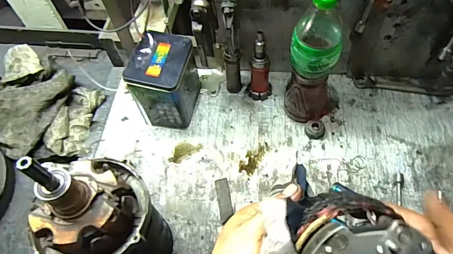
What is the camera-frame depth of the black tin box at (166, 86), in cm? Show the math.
Edges: (159, 32), (159, 127)
True span parallel to the image plane ≈ 18.0 cm
Span in pixels = 127 − 32 = 95 px
Focal length ≈ 330 px
Depth = focal length × true span / span in pixels = 330 × 18.0 / 95 = 62.5 cm
